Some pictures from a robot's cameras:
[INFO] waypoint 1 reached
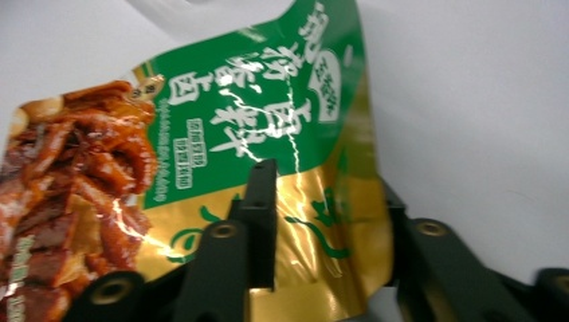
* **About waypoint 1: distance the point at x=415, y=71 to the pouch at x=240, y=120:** 91 millimetres.
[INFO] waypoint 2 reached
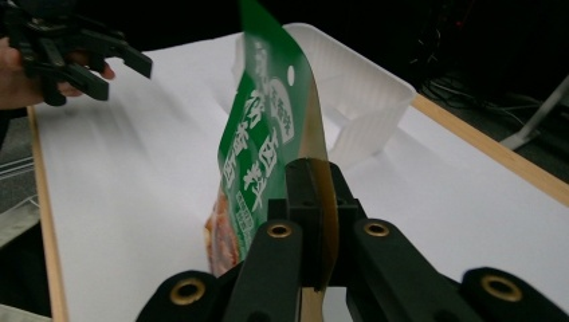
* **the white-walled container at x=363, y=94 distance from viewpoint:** 406 millimetres.
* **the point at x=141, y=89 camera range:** 463 millimetres.
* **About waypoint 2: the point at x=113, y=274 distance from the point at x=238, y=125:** 202 millimetres.
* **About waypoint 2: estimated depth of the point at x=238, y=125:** 169 millimetres.
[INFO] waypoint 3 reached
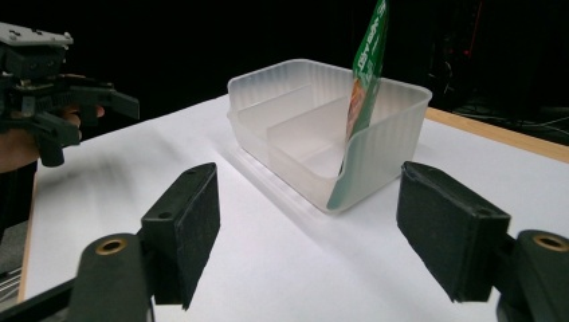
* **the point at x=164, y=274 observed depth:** 68 millimetres.
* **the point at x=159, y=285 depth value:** 69 millimetres.
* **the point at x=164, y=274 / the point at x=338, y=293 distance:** 189 millimetres.
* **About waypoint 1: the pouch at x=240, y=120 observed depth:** 142 millimetres.
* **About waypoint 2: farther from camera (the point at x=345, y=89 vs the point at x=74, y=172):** The point at x=345, y=89.
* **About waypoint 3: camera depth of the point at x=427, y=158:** 350 millimetres.
